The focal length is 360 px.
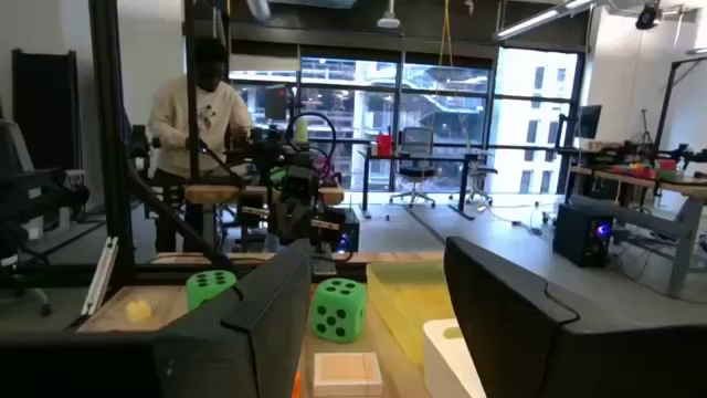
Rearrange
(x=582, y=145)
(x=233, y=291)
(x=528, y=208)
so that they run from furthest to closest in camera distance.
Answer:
(x=528, y=208)
(x=582, y=145)
(x=233, y=291)

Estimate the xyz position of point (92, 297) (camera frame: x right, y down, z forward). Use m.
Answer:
(-0.477, 0.186, 0.654)

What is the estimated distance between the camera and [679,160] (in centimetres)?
310.1

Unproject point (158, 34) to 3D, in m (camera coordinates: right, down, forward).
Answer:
(-1.832, -1.528, 3.372)

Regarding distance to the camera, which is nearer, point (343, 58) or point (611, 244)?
point (611, 244)

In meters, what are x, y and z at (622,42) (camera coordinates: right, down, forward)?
(3.102, -1.767, 4.088)

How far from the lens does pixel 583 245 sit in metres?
3.161

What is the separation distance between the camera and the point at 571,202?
3.466 meters

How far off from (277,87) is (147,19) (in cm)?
136.3

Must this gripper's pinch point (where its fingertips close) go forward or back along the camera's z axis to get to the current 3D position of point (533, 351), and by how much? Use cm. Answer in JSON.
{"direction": "back", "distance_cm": 4.5}

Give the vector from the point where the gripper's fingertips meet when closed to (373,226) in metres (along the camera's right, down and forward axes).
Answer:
(0.227, 0.305, 3.887)

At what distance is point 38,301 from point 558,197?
208.68 inches

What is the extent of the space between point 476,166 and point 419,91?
1239 millimetres

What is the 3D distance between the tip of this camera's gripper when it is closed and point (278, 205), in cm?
51.2

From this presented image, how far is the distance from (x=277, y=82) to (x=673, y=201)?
406.5 centimetres

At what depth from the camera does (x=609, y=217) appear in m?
3.129

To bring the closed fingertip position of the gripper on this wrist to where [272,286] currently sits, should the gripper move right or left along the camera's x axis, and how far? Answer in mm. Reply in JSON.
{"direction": "left", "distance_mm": 27}

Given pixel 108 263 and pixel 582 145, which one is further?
pixel 582 145

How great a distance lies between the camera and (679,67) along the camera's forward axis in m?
3.652

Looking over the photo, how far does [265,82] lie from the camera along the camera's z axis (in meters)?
4.313

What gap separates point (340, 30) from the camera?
4312 millimetres

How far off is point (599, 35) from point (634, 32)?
1.111 feet

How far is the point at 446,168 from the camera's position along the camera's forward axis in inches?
187.09

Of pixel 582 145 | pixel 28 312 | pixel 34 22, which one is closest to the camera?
pixel 28 312

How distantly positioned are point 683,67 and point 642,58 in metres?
0.434

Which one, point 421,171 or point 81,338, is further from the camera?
point 421,171

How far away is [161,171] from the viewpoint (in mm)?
1817
